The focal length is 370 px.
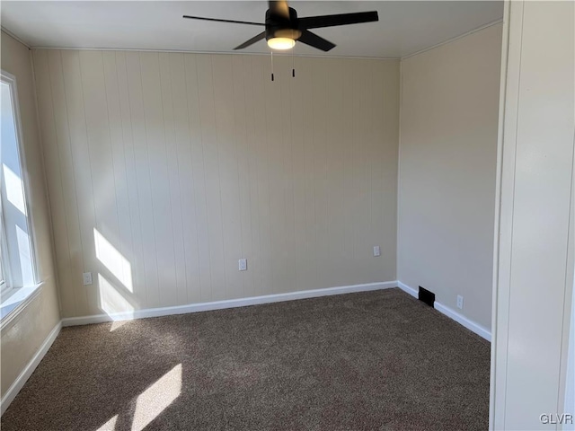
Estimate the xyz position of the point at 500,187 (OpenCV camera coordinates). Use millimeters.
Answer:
(615, -82, 1077)

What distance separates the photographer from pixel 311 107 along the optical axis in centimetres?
369

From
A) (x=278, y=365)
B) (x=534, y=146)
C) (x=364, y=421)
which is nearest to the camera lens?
(x=534, y=146)

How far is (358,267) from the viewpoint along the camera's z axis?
13.4ft

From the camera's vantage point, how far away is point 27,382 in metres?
2.56

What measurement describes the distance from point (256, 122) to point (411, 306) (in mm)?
2332

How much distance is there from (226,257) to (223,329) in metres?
0.72

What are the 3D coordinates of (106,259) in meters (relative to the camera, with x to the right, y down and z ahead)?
(-1.67, 0.40, 3.45)

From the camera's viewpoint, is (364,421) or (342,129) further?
(342,129)

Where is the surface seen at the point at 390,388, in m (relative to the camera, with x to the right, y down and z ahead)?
(0.66, 1.11, 2.39)

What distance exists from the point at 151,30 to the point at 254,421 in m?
2.72

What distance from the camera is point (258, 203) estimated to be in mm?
3695

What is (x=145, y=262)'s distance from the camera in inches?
139

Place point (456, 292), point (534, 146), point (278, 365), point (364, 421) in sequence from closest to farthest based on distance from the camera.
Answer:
point (534, 146), point (364, 421), point (278, 365), point (456, 292)

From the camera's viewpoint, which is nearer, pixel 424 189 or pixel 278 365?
pixel 278 365

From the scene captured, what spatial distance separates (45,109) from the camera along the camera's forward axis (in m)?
3.15

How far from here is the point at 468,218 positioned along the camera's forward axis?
3.10 meters

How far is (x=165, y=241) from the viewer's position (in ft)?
11.6

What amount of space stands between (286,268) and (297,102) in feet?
5.45

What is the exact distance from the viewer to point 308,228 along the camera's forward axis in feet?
12.7

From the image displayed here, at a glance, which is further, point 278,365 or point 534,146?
point 278,365

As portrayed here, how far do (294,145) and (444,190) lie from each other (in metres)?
1.46

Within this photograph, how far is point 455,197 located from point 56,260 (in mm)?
3565
